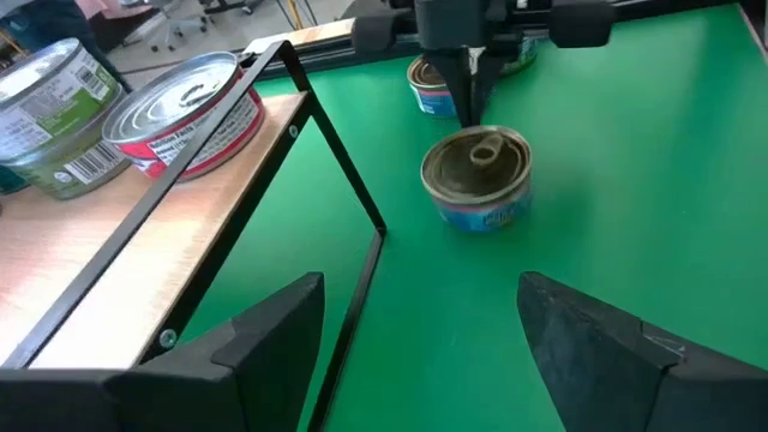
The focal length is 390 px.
Which way is the blue label at x=477, y=180, left or right of the gripper jaws? Tell me briefly.
Answer:
The blue label at x=477, y=180? right.
How far must the jaws travel forward to reach the level of the blue label at x=477, y=180 (cm)? Tell me briefly.
Answer:
20.5cm.
